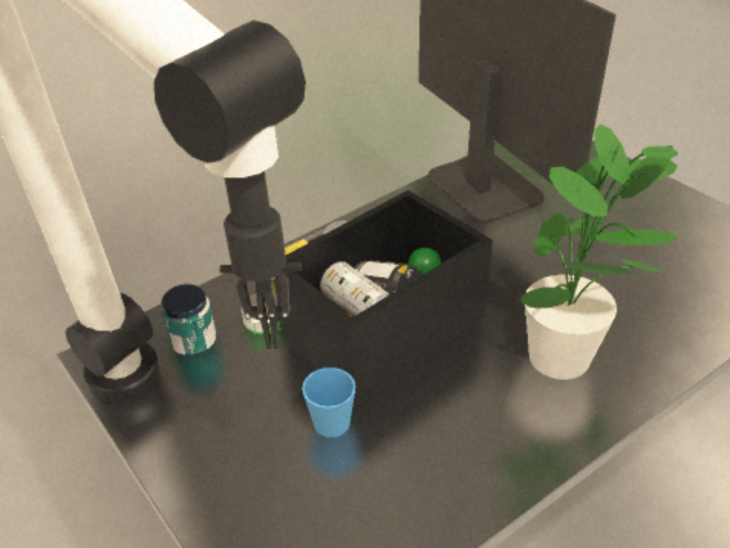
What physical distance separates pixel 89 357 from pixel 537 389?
0.715 meters

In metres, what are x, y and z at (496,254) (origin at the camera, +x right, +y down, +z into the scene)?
(0.251, -0.036, 1.528)

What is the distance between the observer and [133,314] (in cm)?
122.1

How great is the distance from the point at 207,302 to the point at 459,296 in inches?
16.76

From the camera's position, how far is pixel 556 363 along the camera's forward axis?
1.252 meters

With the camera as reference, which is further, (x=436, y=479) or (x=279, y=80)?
(x=436, y=479)

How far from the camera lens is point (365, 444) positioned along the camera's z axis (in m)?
1.187

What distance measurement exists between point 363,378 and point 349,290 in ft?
0.486

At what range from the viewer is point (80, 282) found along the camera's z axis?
112.7cm

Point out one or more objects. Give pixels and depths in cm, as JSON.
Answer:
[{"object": "cup", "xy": [329, 392], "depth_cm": 121.8}, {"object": "monitor", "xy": [507, 71], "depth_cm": 149.1}, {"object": "jar", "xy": [187, 319], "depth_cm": 128.6}, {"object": "can", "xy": [349, 288], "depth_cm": 128.0}]

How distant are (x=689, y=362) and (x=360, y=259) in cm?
56.5

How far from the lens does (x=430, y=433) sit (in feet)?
3.940

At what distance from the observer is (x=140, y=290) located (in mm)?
2702

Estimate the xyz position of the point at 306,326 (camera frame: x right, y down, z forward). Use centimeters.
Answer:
(-9.5, 8.6, 126.6)

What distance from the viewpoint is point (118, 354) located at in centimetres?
120.3

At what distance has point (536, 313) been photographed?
1223mm
